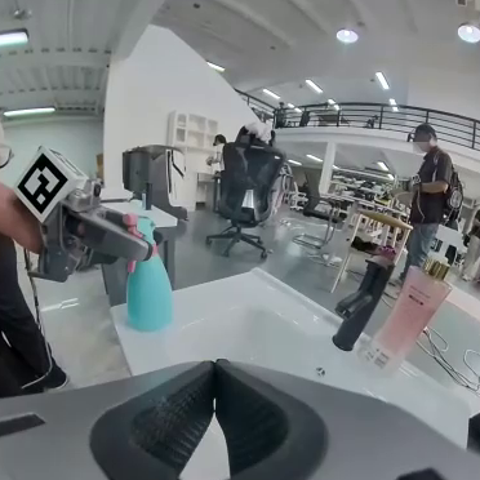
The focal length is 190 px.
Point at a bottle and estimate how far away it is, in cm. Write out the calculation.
Pixel: (149, 283)
Edges: (130, 273), (166, 272)
Size in the image = √((166 − 130)² + (273 − 272)²) = 36 px
Physical size ≈ 5.9 cm
Distance from the camera = focal length × physical size / size in the image = 190 × 5.9 / 36 = 31.1 cm
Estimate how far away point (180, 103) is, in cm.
314.9
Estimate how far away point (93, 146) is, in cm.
425.1
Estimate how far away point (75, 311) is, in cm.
144.6
